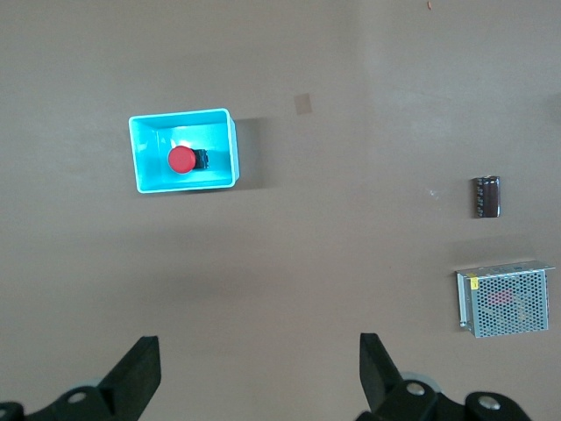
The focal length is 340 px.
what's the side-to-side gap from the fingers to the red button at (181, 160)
left 5.1 inches

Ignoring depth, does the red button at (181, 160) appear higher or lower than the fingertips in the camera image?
higher

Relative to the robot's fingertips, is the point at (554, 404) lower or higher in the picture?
lower

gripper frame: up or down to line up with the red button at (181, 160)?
up

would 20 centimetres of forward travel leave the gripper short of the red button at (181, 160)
yes

